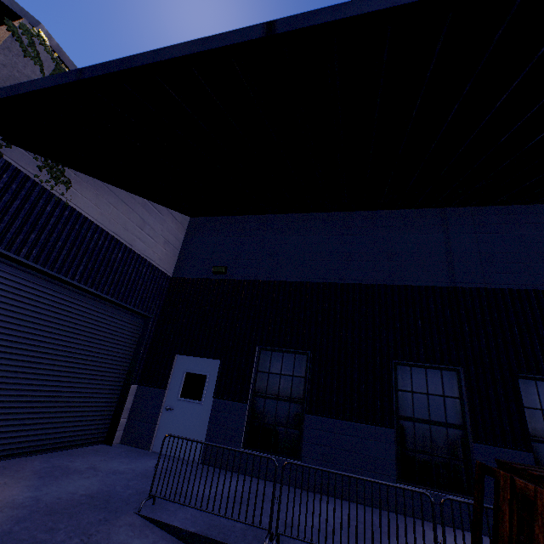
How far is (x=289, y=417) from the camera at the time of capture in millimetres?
6836

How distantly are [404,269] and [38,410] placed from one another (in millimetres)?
9227

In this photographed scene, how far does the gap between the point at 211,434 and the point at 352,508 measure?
3567 mm

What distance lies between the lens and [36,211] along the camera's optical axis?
5.40 m

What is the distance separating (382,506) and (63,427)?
7.16 m

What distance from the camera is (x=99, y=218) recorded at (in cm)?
674

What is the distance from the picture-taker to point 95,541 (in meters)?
3.23

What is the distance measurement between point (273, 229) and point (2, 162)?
6.57 meters

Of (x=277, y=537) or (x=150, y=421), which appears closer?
(x=277, y=537)

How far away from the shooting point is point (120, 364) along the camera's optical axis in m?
7.67

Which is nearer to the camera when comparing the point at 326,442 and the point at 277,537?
the point at 277,537

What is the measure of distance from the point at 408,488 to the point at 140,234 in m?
8.22

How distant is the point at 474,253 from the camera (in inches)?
286

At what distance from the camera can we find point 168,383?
25.9ft

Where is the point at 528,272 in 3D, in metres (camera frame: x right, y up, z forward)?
(6.35, -0.01, 6.74)

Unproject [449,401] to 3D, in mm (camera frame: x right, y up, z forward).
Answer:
(4019, -2939, 6168)

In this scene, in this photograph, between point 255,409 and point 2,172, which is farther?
point 255,409

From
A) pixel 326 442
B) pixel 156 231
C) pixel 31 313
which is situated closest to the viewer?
pixel 31 313

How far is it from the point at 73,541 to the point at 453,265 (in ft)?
29.1

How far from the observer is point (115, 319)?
747cm

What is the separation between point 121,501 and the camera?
13.9 feet

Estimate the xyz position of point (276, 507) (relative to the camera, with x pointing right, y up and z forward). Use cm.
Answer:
(8, -426, 493)

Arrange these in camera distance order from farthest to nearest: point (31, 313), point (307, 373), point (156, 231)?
point (156, 231)
point (307, 373)
point (31, 313)
